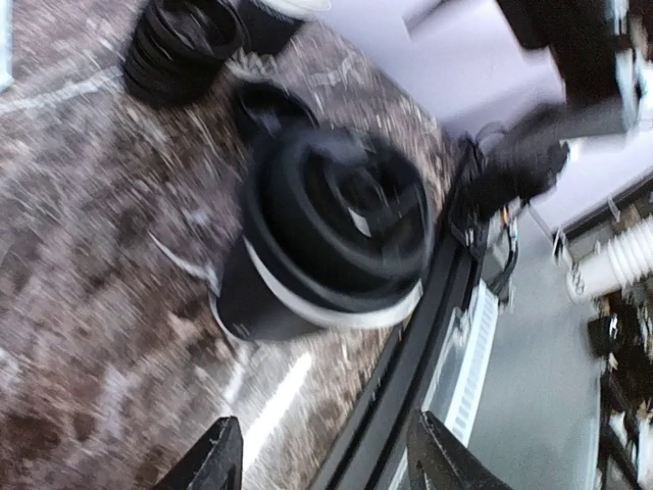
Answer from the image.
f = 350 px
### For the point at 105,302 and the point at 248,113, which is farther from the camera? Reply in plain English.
Looks like the point at 248,113.

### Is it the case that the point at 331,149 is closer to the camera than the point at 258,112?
yes

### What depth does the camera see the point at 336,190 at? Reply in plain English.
0.122 m, roughly.

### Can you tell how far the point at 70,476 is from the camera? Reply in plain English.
Its depth is about 0.122 m.

